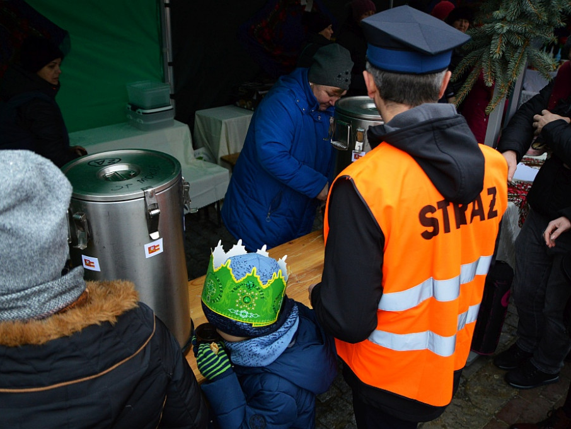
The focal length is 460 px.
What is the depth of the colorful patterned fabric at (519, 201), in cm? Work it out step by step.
Edges: (525, 181), (518, 227)
True size ≈ 32.1 cm
Size in pixels = √((525 − 518)² + (227 − 181)²) = 47 px
Distance = focal length × true size ÷ size in pixels = 460 × 32.1 ÷ 47 = 314.2 cm
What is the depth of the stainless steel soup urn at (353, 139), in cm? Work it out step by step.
Edges: (343, 97), (343, 169)
True size ≈ 36.3 cm
Size in pixels = 169 − 97 = 72 px
Distance = focal length × true size ÷ size in pixels = 460 × 36.3 ÷ 72 = 231.9 cm
